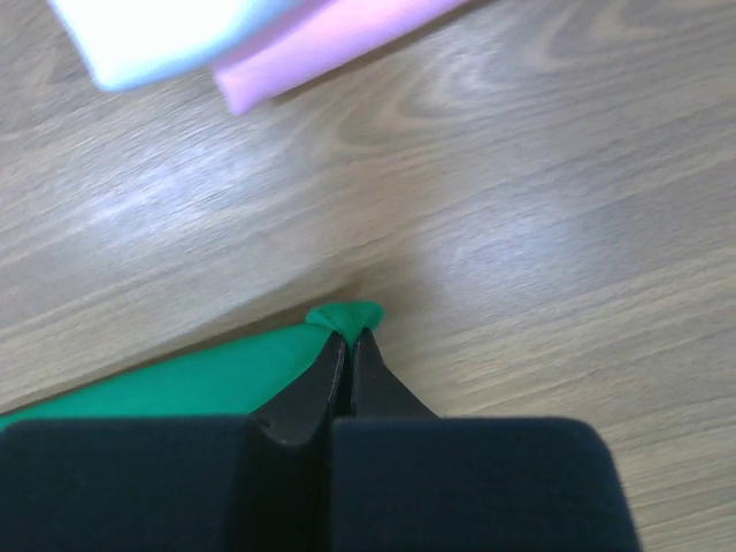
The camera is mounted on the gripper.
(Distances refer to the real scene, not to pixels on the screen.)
Measured point to point, the point at [487, 316] and the point at [73, 150] are seventeen centimetres apart.
From where the picture was taken, the point at [597, 403] is about nineteen centimetres away.
In the real scene, the point at [459, 320] and the point at [490, 22] are separated by ten centimetres, point to point.
The camera's distance to the point at [459, 320] comes out to eighteen centimetres.
The picture puts the point at [73, 150] at a depth of sixteen centimetres.
Relative to the camera, the point at [490, 22] sits at a depth of fourteen centimetres.
The point at [597, 403] and the point at [123, 167] sit about twenty-one centimetres from each other.
Comparing the point at [369, 390] with the point at [123, 167], the object at greater depth is the point at [123, 167].
